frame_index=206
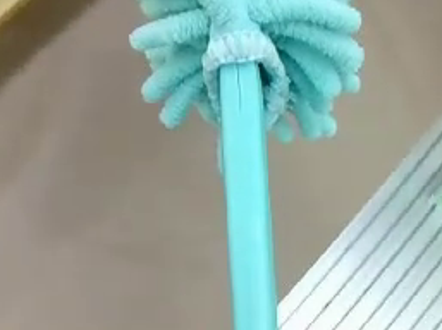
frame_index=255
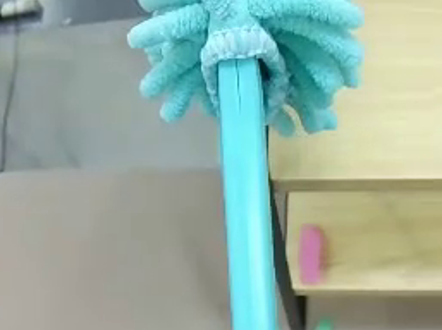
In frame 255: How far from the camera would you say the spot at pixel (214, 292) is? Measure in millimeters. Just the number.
652

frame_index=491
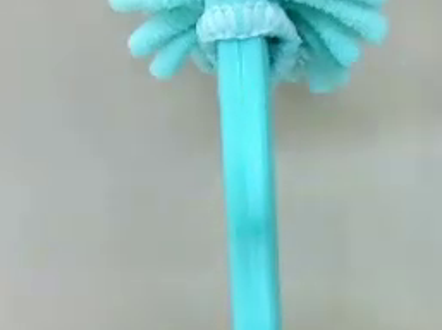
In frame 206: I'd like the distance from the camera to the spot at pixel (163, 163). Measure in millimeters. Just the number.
711

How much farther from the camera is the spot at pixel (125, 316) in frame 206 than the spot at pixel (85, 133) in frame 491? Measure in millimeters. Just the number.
297

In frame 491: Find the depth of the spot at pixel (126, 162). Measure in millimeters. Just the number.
362

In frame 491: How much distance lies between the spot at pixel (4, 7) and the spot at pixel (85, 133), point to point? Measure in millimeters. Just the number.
108

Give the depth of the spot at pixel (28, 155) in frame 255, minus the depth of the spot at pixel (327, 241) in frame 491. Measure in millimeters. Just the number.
1584

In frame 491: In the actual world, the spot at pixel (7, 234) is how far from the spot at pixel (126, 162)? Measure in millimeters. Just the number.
90

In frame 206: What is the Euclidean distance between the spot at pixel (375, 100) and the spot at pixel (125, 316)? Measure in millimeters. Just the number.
405

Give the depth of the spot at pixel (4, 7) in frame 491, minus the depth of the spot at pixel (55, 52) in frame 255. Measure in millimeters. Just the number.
-1744

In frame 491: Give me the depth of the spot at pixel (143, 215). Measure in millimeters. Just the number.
357

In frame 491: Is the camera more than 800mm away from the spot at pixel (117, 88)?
No.

